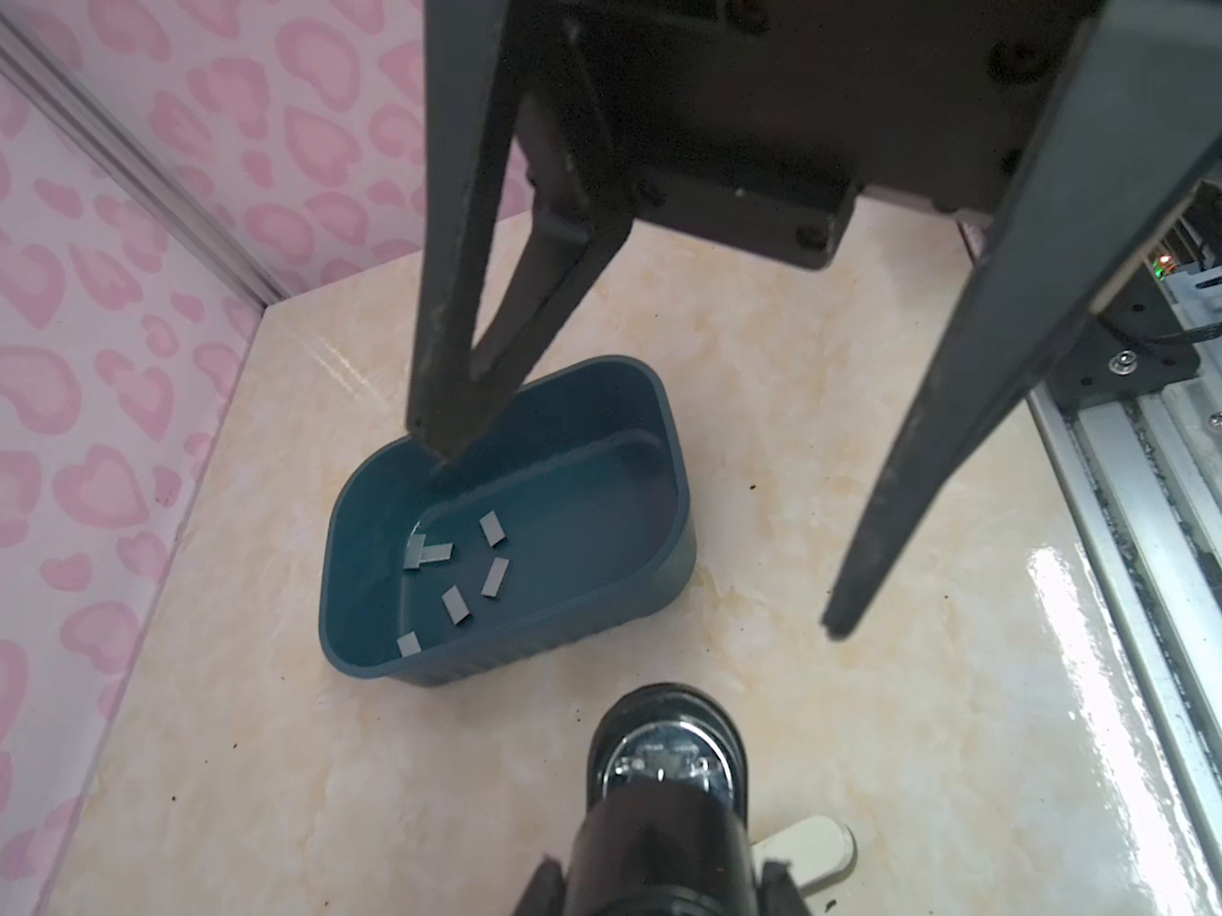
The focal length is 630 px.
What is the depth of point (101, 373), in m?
0.58
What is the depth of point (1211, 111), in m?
0.07
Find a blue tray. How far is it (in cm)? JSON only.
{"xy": [579, 474], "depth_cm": 45.6}
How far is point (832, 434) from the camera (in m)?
0.41
